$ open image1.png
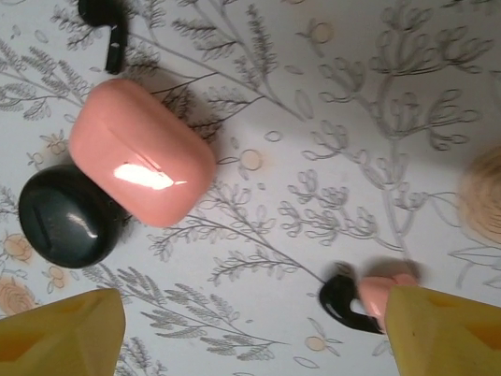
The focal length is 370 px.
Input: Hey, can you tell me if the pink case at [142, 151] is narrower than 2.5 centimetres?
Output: No.
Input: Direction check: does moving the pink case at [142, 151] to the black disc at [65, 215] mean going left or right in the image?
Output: left
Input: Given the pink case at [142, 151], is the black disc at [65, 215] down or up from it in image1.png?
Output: down
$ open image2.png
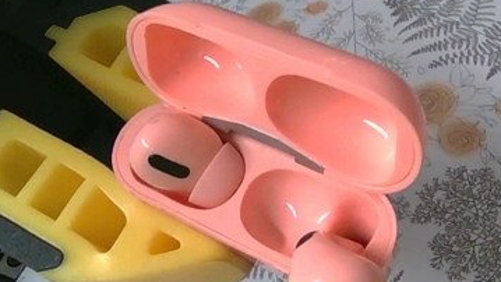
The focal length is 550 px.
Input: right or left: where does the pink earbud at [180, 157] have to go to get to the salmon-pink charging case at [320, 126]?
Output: right
